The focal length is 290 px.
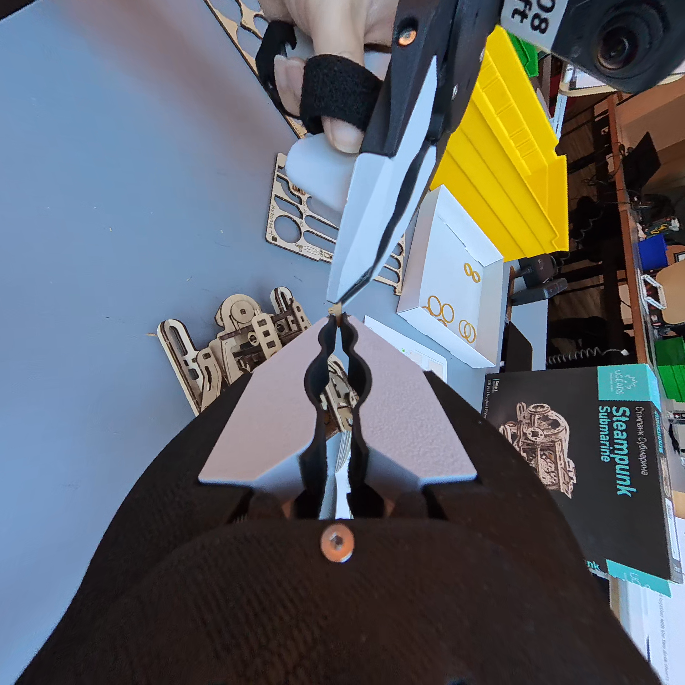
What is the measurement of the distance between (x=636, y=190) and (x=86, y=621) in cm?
266.1

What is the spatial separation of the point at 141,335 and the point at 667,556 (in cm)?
42.9

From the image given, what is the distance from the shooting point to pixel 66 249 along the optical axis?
0.165 metres

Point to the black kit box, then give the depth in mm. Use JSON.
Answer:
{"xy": [578, 463], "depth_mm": 301}

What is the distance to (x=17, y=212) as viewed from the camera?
6.10 inches

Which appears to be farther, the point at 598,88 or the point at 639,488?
the point at 598,88

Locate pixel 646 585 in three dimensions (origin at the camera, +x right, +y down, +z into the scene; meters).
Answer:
(0.249, 0.199, 0.235)

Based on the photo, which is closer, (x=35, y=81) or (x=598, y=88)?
(x=35, y=81)

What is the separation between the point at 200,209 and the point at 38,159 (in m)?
0.084

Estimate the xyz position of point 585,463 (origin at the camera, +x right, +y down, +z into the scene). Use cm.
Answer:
(25.1, 12.5, 29.6)

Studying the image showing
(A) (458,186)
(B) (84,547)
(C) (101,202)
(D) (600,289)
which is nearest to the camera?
(B) (84,547)

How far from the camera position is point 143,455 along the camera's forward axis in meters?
0.173

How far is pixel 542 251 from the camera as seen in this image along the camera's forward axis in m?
0.440

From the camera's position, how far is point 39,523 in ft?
0.473

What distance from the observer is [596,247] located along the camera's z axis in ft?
6.178

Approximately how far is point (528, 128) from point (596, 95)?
4.841 meters

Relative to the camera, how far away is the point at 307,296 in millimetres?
260

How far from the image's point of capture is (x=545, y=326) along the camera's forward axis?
2.027 feet
